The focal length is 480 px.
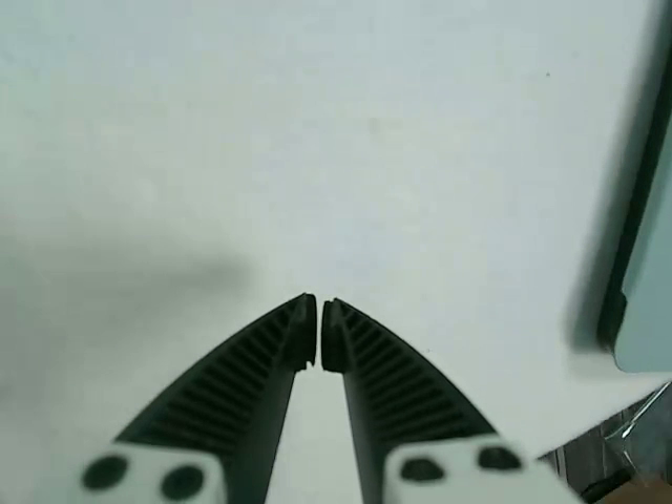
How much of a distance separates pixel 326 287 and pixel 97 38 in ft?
0.320

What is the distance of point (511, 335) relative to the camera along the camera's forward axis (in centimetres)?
19.8

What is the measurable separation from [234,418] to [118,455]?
0.021 meters

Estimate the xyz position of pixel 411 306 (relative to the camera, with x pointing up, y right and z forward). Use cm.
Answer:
(-2.3, 3.0, 17.7)

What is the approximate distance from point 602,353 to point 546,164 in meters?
0.097

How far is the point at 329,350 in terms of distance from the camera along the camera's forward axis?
12.3 cm

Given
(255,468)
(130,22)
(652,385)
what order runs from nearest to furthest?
1. (255,468)
2. (130,22)
3. (652,385)

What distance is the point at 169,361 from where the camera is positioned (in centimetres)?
14.7

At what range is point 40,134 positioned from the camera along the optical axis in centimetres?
12.1

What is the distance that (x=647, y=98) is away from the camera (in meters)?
0.200

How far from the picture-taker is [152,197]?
13.5cm

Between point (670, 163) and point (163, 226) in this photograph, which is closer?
point (163, 226)

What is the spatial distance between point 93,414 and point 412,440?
10.2 cm

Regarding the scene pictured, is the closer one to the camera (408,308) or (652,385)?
(408,308)

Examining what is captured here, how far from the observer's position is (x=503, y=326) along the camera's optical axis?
195 millimetres

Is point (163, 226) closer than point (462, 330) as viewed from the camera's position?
Yes

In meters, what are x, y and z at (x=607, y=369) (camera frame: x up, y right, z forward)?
(-0.058, 0.130, 0.224)

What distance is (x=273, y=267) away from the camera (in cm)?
15.4

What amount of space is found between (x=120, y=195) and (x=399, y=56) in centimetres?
9.7

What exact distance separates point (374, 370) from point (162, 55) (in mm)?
99

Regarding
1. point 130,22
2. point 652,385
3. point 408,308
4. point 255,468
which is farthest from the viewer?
point 652,385

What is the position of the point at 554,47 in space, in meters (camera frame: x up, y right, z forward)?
(0.073, 0.083, 0.177)

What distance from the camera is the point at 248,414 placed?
9.0 centimetres
